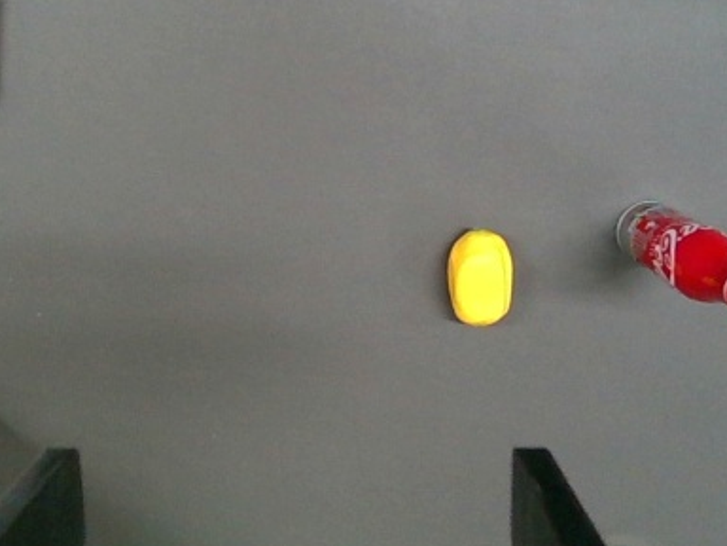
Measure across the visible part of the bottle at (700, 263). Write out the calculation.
Actual size ≈ 4.8 cm
Opposite edges: (685, 295), (716, 232)
Size in the image = √((716 − 685)² + (295 − 232)²) = 70 px
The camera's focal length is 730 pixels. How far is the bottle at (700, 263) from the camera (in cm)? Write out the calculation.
Distance from the camera = focal length × actual size ÷ size in the image = 730 × 4.8 ÷ 70 = 50.1 cm
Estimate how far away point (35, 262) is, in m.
0.625
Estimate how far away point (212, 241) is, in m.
0.618
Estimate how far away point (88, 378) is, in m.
0.645
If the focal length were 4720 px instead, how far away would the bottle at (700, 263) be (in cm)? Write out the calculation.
Distance from the camera = focal length × actual size ÷ size in the image = 4720 × 4.8 ÷ 70 = 323.7 cm
